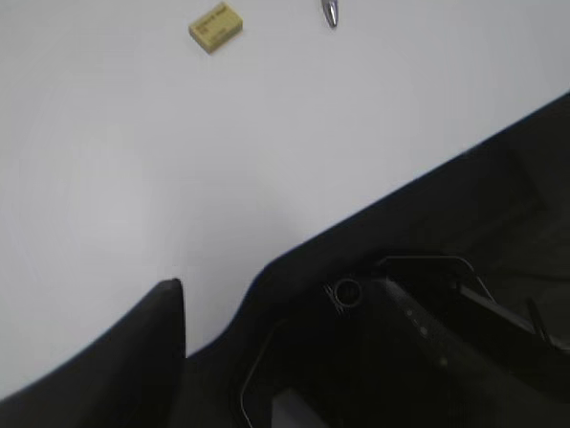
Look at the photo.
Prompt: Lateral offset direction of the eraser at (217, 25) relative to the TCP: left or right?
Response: Left, that's it.

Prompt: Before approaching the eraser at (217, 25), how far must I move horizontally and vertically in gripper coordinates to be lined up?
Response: The gripper should go 3.6cm left and 6.1cm up.

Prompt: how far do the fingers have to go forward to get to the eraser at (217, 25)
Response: The eraser at (217, 25) is 24.1cm ahead.

